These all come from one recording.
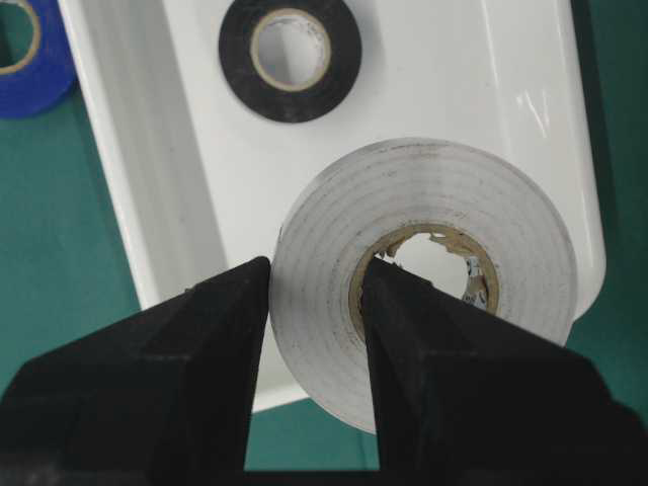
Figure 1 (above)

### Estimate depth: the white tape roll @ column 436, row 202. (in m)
0.150

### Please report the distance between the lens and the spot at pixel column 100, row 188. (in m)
0.314

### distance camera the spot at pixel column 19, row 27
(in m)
0.295

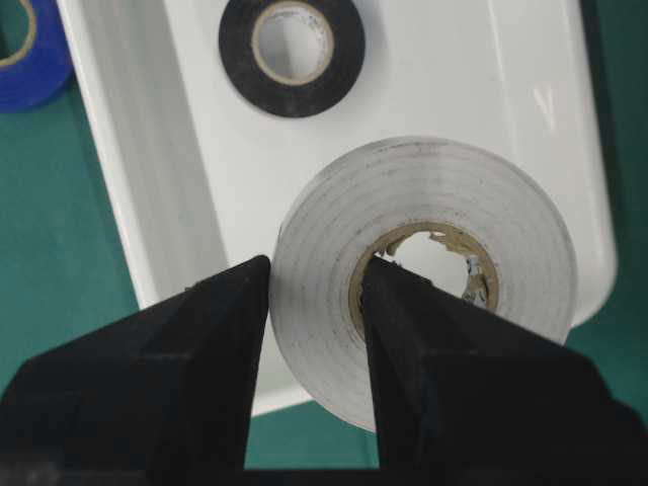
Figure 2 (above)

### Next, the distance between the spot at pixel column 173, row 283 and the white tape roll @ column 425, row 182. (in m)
0.175

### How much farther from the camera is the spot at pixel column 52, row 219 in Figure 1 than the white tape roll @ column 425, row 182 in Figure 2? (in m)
0.164

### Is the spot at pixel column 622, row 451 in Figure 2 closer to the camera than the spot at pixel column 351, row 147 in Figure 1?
yes

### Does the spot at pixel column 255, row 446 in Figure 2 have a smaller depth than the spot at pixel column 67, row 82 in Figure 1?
no

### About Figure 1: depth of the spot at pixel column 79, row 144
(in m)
0.309

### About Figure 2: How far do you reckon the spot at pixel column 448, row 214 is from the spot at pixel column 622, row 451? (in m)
0.081

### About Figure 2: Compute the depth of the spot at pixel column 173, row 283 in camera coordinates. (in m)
0.295

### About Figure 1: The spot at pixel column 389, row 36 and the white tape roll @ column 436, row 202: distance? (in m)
0.198

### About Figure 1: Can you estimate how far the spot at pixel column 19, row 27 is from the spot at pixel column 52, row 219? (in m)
0.087

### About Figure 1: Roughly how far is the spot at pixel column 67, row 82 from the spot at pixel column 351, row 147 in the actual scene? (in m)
0.134

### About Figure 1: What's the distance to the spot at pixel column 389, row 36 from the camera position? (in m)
0.323

